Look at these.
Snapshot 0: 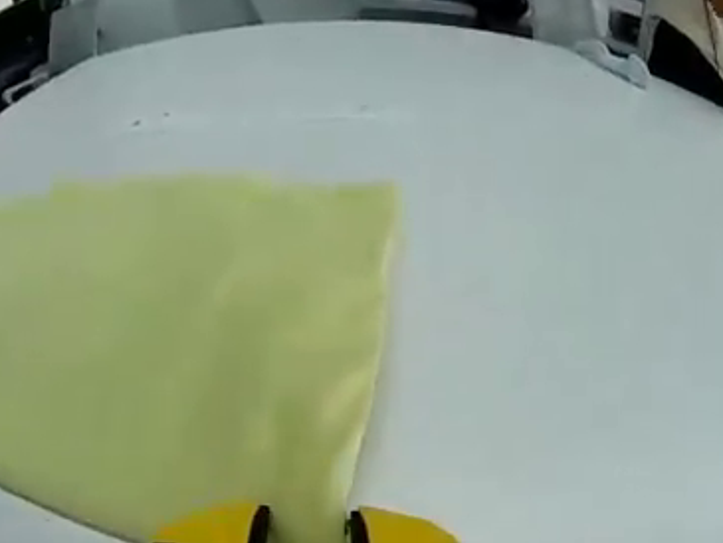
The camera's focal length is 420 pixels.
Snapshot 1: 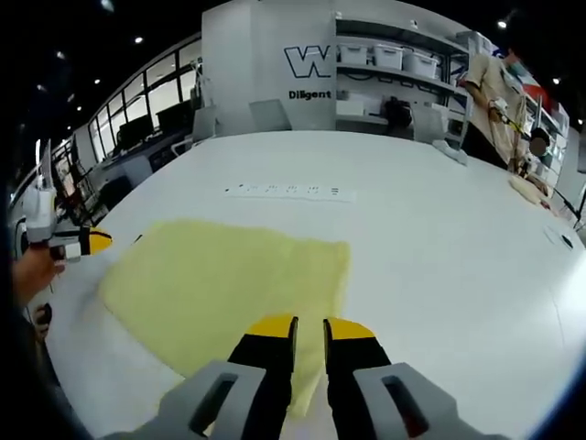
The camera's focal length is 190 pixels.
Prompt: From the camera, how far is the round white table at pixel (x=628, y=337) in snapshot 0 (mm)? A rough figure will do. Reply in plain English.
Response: It's 177 mm away.

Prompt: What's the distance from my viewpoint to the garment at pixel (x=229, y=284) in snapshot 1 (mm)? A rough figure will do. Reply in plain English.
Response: About 202 mm from the camera.

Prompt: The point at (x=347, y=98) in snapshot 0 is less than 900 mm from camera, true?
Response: Yes

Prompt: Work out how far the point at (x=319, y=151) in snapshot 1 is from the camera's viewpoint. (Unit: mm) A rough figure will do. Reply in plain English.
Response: I'd estimate 561 mm.

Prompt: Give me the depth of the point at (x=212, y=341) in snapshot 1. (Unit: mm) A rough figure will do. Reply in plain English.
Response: 149 mm or so.

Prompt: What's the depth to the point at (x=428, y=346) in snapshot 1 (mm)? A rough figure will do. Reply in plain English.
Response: I'd estimate 138 mm.

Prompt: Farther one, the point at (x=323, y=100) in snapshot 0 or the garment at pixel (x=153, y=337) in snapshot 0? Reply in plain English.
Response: The point at (x=323, y=100) in snapshot 0 is deeper.

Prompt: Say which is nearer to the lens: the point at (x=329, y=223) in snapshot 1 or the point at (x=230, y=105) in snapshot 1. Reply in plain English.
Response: the point at (x=329, y=223) in snapshot 1

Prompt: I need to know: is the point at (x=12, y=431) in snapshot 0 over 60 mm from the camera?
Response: Yes

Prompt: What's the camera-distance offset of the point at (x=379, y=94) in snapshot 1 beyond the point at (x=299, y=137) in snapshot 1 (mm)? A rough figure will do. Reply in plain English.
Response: About 1133 mm.

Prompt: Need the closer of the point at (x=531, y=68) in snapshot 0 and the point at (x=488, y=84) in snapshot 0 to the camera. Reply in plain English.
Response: The point at (x=488, y=84) in snapshot 0, by the look of it.

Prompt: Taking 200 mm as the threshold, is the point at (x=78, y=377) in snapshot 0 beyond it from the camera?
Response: No

